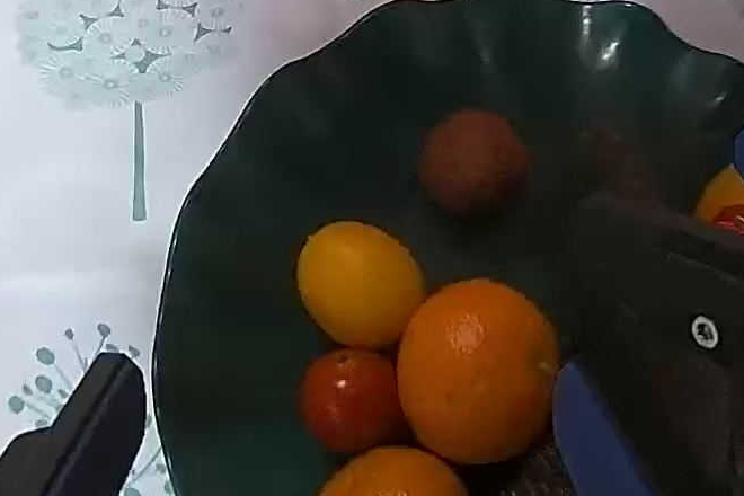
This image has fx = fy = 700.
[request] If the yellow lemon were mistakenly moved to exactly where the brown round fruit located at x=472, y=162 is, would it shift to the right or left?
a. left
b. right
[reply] b
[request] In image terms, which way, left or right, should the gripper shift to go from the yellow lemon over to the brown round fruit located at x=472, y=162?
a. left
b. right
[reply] b
